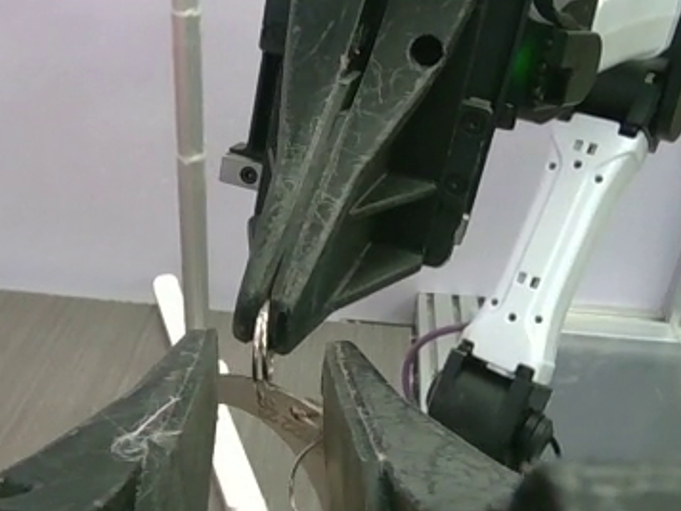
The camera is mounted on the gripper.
the spot at (561, 211) depth	54.6 centimetres.
the spot at (163, 106) distance from lens	80.2 centimetres.
closer to viewer the spot at (538, 370) vs the spot at (83, 299)	The spot at (538, 370).
camera-to-spot at (680, 98) distance	53.0 centimetres.
the spot at (43, 309) to the spot at (538, 370) straight line	56.8 centimetres.
the spot at (117, 320) depth value	82.9 centimetres.
the spot at (43, 309) distance from lens	83.9 centimetres.
